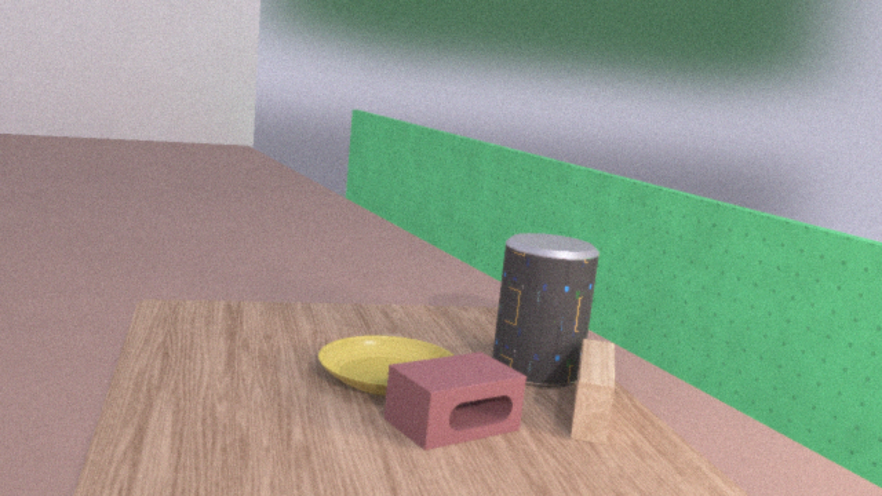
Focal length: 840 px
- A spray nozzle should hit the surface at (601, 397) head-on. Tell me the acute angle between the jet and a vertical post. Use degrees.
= 90
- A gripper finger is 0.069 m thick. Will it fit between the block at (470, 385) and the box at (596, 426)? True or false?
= false
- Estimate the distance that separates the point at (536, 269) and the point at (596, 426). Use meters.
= 0.130
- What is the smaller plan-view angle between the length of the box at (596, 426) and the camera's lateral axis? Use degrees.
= 79
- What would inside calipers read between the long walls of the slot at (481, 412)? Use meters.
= 0.020
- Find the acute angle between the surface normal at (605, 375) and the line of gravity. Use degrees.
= 1
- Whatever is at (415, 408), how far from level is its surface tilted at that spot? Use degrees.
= 90
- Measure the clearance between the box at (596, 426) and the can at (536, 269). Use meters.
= 0.005
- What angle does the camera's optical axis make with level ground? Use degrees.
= 12
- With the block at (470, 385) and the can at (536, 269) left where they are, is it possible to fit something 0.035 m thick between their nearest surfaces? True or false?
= true
